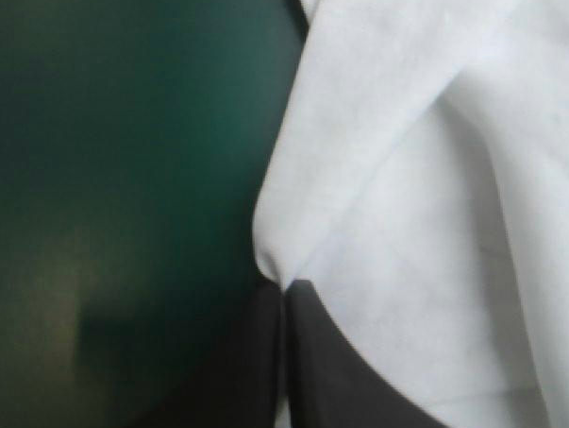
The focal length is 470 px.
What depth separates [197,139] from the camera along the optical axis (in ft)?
0.41

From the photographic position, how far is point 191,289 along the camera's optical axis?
12.7cm

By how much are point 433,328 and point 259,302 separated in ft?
0.17

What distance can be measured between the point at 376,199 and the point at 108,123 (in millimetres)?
76

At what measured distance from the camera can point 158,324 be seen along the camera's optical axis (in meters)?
0.13

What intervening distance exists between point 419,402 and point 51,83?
0.13 meters

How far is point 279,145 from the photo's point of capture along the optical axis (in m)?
0.12

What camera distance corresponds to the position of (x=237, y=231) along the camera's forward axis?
127 mm

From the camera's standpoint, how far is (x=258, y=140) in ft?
0.42

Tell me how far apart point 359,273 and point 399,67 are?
2.21 inches

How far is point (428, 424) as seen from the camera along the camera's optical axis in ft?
0.21

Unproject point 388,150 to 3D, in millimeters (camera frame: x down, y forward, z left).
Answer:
(-17, 125, -28)

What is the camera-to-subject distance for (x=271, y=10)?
0.13 metres

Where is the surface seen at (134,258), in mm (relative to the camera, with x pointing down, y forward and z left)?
(12, 127, 41)

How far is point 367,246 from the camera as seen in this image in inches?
4.99

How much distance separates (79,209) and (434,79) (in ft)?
0.33

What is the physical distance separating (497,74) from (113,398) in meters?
0.13

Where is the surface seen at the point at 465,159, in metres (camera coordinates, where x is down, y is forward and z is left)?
(-0.015, 0.128, -0.050)
